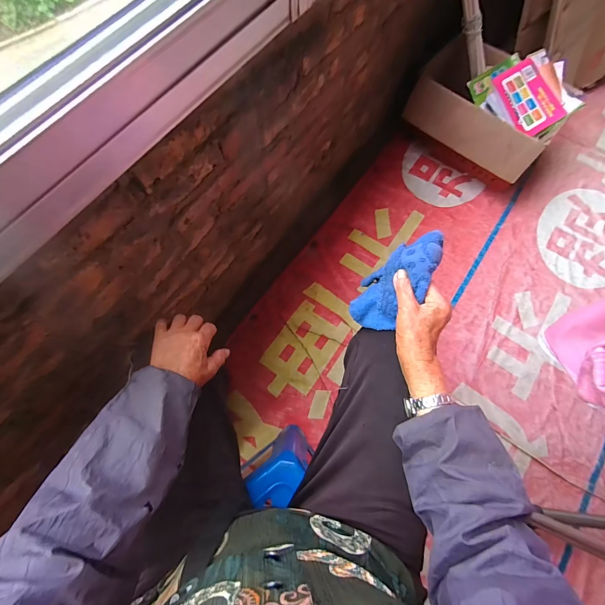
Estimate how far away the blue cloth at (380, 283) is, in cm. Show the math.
Opposite edges: (354, 320), (443, 236)
Physical size ≈ 17.9 cm
Size in the image = √((443 - 354)² + (320 - 236)²) = 122 px
Focal length ≈ 320 px
Distance = focal length × physical size / size in the image = 320 × 17.9 / 122 = 47.0 cm
